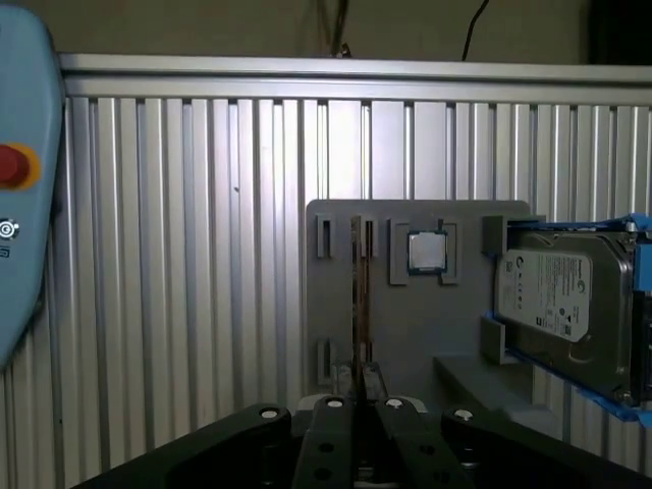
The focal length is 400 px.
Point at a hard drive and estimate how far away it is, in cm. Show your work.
Position in the image: (574, 311)
Opposite edges: (572, 380), (573, 230)
Apparent span = √((573 - 572)² + (380 - 230)²) = 150 px
Real span ≈ 10.0 cm
Depth = focal length · real span / apparent span = 400 · 10.0 / 150 = 26.7 cm
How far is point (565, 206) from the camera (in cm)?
37.8
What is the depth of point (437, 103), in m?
0.365
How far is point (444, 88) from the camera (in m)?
0.364
